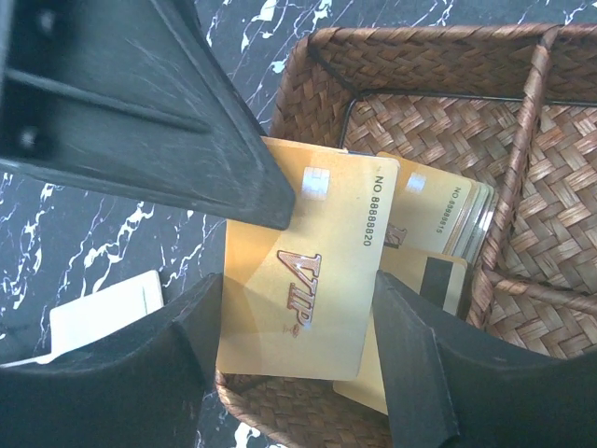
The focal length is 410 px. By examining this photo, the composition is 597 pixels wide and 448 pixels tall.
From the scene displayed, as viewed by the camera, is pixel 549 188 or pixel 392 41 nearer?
pixel 392 41

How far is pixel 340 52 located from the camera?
20.3 cm

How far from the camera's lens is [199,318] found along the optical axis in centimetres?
11.2

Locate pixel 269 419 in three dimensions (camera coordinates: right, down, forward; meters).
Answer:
(-0.014, 0.093, 0.190)

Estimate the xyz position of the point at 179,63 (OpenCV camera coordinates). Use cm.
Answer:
(-3.2, -4.3, 11.0)

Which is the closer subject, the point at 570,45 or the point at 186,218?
the point at 570,45

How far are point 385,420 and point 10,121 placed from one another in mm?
213

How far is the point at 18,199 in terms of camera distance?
456 mm

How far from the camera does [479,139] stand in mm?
223

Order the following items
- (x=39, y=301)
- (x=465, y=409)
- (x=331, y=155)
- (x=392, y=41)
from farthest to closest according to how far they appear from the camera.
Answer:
(x=39, y=301) → (x=392, y=41) → (x=331, y=155) → (x=465, y=409)

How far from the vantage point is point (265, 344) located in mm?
147

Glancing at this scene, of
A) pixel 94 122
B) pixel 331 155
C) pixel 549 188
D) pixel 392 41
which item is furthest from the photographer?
pixel 549 188

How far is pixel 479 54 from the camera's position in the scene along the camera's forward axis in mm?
177

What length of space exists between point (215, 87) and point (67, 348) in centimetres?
36.7

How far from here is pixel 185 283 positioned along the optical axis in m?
0.321

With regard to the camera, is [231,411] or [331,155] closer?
[331,155]

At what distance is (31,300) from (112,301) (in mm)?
137

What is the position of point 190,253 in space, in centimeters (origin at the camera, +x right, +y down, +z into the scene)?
(-8.5, 2.3, 32.1)

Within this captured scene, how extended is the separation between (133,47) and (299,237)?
74 mm

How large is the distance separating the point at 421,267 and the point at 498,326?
53mm

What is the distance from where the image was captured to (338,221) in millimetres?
136

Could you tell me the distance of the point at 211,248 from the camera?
0.311 m

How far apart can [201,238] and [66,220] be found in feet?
0.593
